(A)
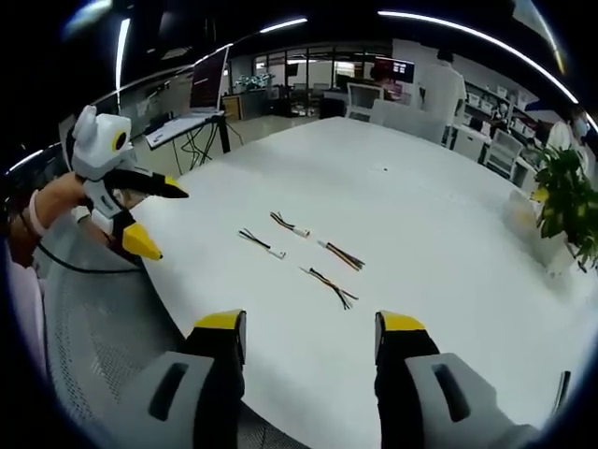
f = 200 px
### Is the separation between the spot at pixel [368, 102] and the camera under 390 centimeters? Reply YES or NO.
YES

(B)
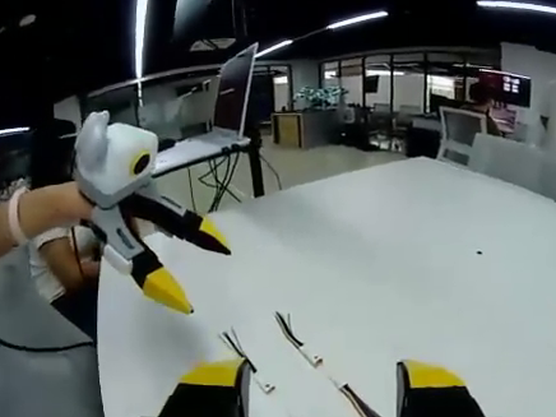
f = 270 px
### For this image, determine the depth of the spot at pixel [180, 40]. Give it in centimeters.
425.0

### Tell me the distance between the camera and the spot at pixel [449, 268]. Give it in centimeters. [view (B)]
34.1

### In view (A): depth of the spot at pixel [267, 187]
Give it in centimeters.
44.0

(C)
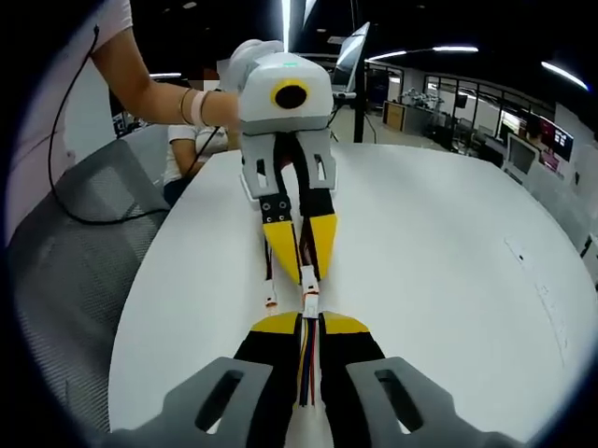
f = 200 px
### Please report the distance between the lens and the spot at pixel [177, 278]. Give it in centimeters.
18.3

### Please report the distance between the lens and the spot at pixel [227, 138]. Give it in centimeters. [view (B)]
69.4

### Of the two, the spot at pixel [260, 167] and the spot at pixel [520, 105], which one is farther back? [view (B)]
spot at pixel [520, 105]

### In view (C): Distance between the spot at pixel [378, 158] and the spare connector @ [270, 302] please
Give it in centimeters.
42.7

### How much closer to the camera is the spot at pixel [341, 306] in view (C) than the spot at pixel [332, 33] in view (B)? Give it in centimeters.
478.7

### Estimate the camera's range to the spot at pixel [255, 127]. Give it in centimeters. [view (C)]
14.0

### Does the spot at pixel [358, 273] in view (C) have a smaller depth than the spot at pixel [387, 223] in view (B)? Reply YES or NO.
YES

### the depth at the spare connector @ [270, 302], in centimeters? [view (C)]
16.3

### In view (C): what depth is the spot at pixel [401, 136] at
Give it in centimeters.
349.7

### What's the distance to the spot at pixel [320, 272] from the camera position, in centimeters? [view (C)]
14.0

